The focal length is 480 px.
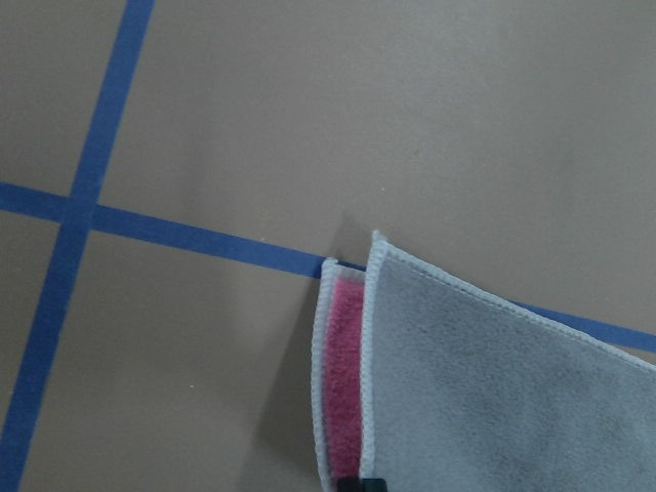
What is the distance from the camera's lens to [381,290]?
207mm

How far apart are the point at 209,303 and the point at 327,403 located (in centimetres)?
6.2

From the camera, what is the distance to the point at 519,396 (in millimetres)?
219

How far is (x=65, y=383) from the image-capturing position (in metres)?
0.174

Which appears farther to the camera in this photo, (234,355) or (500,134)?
(500,134)

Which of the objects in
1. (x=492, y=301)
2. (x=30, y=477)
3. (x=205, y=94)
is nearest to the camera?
(x=30, y=477)

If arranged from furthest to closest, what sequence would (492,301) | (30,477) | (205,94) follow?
(492,301) > (205,94) > (30,477)

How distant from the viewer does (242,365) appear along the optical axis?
0.639 feet

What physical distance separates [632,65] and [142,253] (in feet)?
0.965

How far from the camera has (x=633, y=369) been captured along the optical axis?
0.807 feet

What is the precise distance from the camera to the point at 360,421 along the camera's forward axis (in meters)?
0.187

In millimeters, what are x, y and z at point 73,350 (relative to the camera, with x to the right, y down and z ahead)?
(-94, 38, 176)

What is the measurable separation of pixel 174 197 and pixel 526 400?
18.1 centimetres

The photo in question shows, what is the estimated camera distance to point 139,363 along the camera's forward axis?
182 millimetres

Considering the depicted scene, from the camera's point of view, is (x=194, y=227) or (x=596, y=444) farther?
(x=596, y=444)

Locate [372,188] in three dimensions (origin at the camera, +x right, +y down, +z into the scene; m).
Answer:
(0.021, -0.028, 0.221)

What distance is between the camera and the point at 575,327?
0.823 feet

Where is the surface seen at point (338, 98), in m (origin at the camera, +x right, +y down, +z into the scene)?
(0.005, -0.068, 0.218)

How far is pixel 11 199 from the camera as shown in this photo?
17.4cm

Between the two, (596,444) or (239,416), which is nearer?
(239,416)

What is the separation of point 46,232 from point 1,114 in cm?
4.7

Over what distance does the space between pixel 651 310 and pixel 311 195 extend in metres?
0.210

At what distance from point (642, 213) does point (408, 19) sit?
0.174 metres
